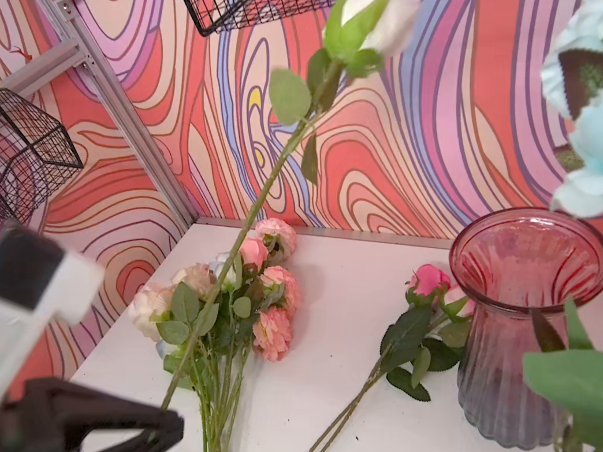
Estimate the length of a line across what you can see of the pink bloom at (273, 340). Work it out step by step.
True span ~ 6.9 cm
Edge pixels: (271, 309), (275, 361)
Apparent span = sqrt((275 - 271)**2 + (361 - 309)**2) = 52 px
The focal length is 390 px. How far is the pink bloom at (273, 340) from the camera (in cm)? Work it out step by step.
Distance from the camera = focal length * true span / apparent span = 390 * 6.9 / 52 = 51.8 cm
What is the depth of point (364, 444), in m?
0.444
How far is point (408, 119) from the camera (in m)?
0.525
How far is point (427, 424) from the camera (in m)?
0.435
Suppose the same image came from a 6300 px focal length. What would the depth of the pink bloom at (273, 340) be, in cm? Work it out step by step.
Distance from the camera = focal length * true span / apparent span = 6300 * 6.9 / 52 = 836.0 cm
